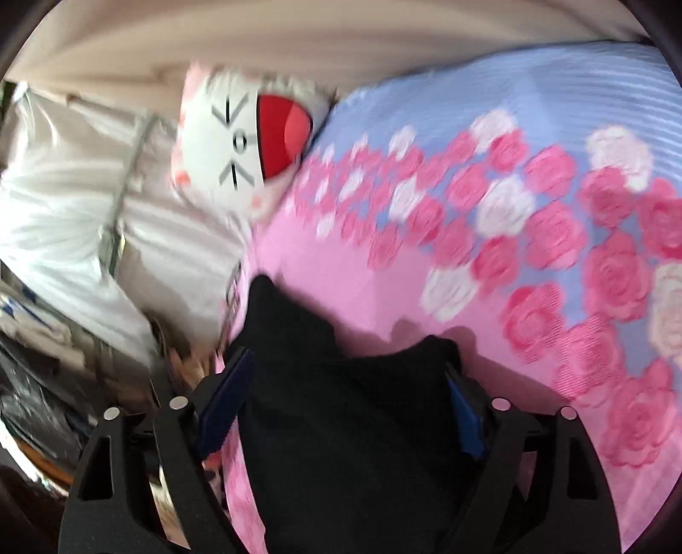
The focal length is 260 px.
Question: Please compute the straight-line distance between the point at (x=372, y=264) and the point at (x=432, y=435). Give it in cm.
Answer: My estimate is 10.1 cm.

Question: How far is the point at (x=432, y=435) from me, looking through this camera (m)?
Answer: Around 0.084 m.

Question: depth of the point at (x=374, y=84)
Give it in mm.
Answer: Maybe 256 mm.

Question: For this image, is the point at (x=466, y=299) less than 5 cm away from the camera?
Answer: Nope.

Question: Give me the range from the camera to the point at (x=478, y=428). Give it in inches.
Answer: 2.5 in from the camera.

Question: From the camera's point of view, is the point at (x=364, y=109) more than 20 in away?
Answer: Nope.

